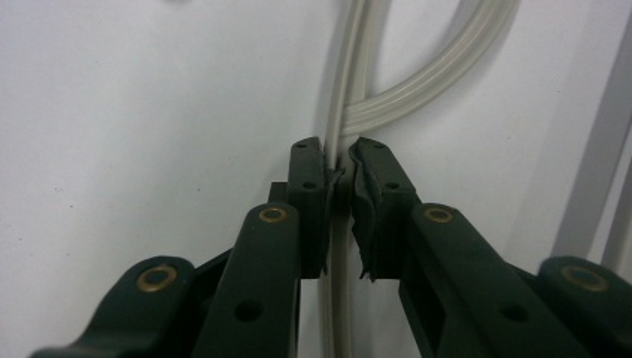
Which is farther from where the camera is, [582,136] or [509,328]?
[582,136]

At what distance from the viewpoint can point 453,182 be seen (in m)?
0.11

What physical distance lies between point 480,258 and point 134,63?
0.13 meters

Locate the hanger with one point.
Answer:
(346,90)

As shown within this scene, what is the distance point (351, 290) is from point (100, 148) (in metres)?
0.10

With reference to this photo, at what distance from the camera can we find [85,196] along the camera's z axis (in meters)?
0.12

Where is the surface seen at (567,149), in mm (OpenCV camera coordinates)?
(83, -10, 107)

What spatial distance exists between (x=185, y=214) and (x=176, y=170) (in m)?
0.02

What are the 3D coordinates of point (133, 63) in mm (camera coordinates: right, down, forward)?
(-67, -42, 118)

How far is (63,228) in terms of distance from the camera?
0.385 feet

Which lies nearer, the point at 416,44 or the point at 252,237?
the point at 252,237

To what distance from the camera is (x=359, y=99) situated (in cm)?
10.1

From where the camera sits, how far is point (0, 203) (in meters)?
0.12

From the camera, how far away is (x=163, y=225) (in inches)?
4.52

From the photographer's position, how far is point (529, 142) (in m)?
0.11

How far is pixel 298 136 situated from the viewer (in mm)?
113

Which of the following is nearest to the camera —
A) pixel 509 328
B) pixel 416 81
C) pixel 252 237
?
pixel 509 328

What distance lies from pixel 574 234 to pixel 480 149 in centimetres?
4.1
